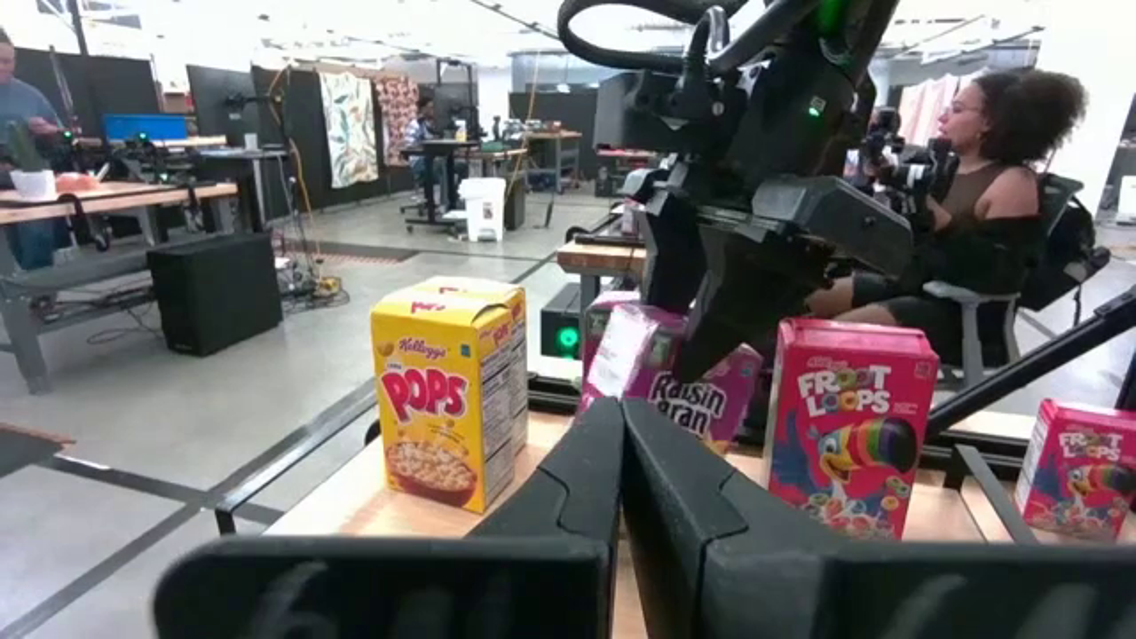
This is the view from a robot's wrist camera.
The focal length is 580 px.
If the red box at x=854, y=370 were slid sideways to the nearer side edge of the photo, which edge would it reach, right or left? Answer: Right
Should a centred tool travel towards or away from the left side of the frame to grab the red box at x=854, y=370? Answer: Away from
